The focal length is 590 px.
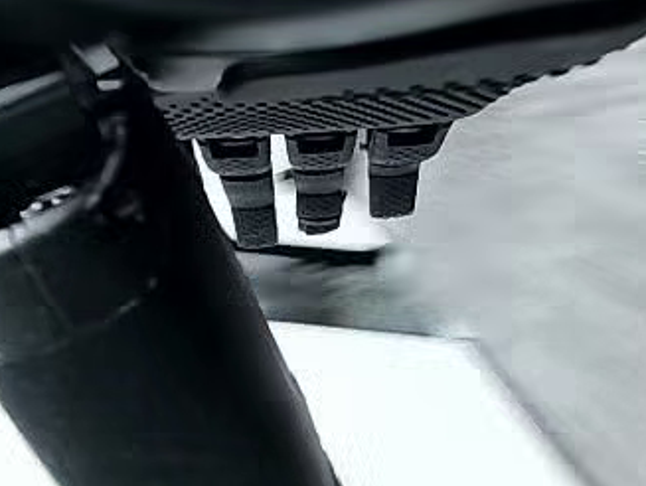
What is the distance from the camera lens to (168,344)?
52 millimetres

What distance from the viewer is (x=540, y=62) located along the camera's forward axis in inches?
2.81

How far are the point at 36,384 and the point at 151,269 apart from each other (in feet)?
0.048

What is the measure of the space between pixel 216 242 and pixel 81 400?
19mm

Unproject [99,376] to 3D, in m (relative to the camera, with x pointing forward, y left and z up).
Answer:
(0.050, 0.020, -0.012)

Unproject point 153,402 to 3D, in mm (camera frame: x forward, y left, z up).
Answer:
(53, 16, -15)

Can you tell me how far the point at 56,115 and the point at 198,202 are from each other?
15 mm

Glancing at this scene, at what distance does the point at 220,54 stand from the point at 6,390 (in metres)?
0.038

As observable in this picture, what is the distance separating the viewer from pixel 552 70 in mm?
79

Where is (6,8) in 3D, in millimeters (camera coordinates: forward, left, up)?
(52, 28, 21)

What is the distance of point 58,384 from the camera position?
50mm

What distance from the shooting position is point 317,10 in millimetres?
57

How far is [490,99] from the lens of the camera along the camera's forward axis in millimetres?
81

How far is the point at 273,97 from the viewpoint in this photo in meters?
0.072

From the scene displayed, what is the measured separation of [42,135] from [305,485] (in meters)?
0.045

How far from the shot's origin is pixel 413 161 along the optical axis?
0.140 metres

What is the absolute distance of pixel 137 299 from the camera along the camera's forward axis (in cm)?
5.0

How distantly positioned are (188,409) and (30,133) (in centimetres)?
2.8
